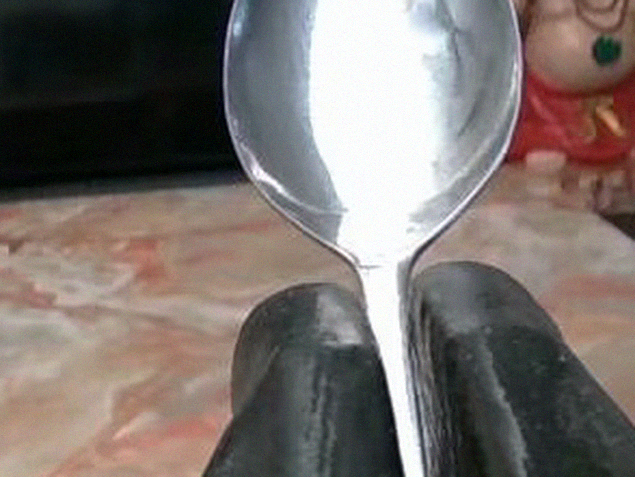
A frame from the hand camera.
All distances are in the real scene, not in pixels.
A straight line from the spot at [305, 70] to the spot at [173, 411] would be 363 mm long.
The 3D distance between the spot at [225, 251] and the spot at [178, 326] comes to 164 mm.
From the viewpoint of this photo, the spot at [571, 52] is 1294 mm away.
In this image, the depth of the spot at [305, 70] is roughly 123 mm.
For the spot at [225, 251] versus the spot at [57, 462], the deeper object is the spot at [225, 251].
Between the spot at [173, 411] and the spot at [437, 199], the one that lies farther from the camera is the spot at [173, 411].
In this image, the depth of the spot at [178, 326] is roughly 572 mm.
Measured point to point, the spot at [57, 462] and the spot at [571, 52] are 1072 mm apart.
